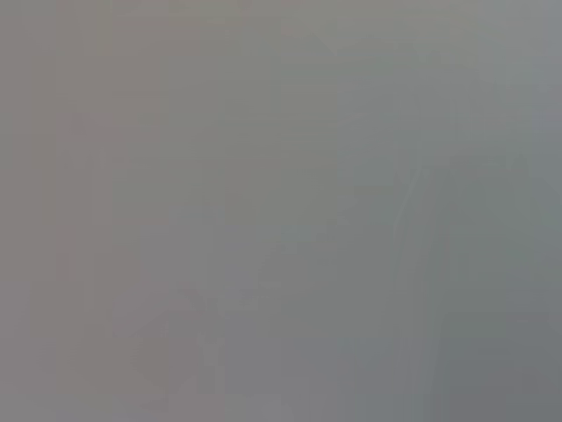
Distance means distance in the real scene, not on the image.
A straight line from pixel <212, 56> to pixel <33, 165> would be 14 cm long.
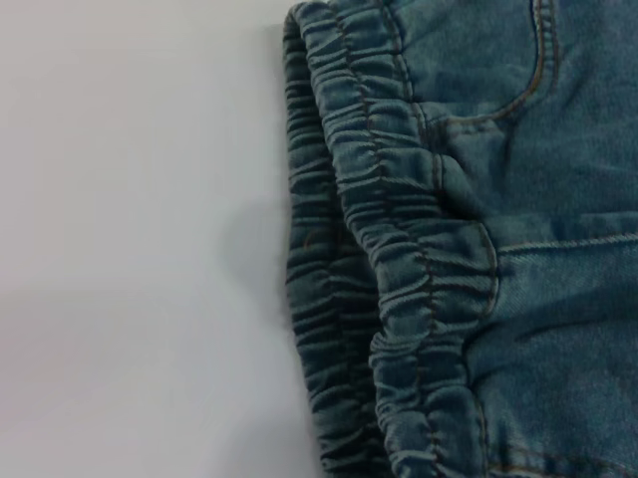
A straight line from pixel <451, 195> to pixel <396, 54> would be 9 cm long.
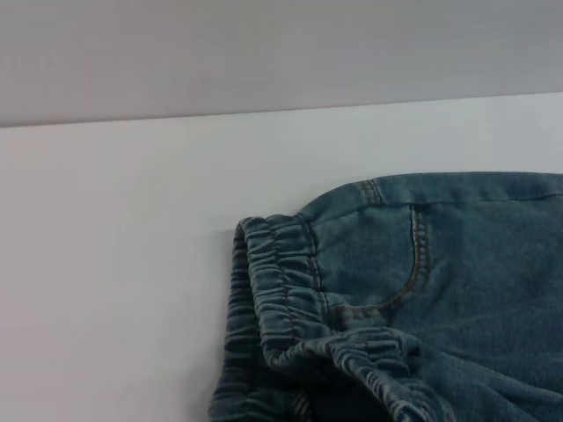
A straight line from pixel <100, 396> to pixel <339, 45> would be 32 cm long.
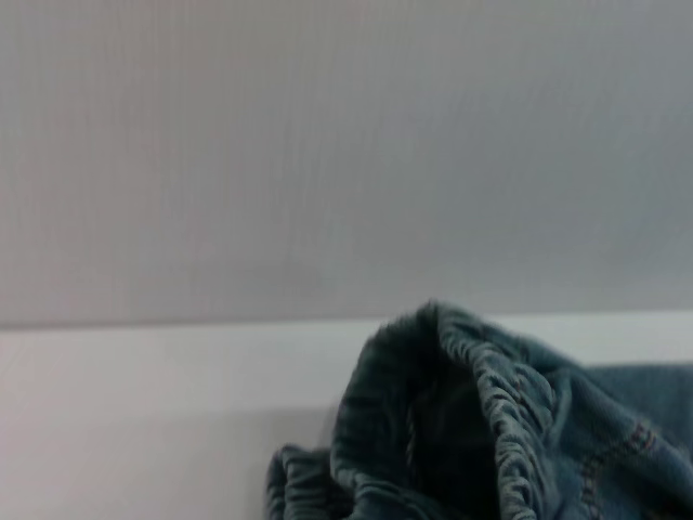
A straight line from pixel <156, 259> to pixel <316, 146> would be 12 cm long.
